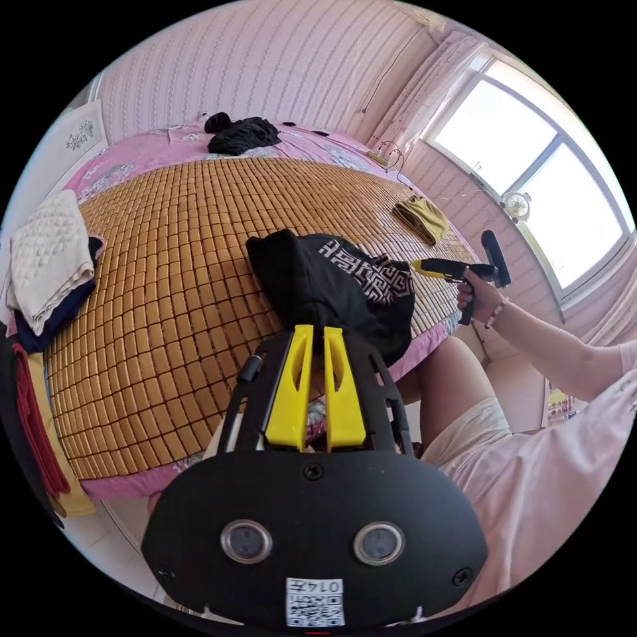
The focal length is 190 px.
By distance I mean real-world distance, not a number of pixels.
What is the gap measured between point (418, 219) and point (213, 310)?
3.011 feet

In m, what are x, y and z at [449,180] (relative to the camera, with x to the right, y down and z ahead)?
(1.473, -1.643, 1.416)

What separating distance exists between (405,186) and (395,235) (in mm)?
963

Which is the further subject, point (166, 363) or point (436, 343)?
point (436, 343)

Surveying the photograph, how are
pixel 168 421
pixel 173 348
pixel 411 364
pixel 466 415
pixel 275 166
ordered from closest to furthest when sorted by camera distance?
pixel 168 421
pixel 173 348
pixel 466 415
pixel 411 364
pixel 275 166

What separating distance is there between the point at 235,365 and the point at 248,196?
1.694ft

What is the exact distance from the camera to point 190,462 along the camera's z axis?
0.204 metres

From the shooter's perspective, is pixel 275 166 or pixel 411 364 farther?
pixel 275 166

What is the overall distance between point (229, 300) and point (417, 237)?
831mm

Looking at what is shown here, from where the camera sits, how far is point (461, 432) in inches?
11.78

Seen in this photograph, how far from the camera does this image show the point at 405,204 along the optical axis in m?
0.766

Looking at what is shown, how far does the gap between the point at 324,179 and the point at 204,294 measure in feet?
2.470

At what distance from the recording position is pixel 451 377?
433mm

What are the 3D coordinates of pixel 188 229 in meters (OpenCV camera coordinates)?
(-0.330, -0.239, 0.364)

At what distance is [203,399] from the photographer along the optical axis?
0.254m

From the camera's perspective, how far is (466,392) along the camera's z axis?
37.6cm

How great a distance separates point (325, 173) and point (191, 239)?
739 mm

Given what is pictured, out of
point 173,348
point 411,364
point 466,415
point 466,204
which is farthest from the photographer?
point 466,204

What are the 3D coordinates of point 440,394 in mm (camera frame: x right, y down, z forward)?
(330, 189, 426)

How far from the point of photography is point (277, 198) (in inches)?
20.54

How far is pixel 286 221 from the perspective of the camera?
18.85 inches

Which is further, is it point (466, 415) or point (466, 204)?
point (466, 204)

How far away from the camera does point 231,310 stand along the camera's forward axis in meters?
0.325
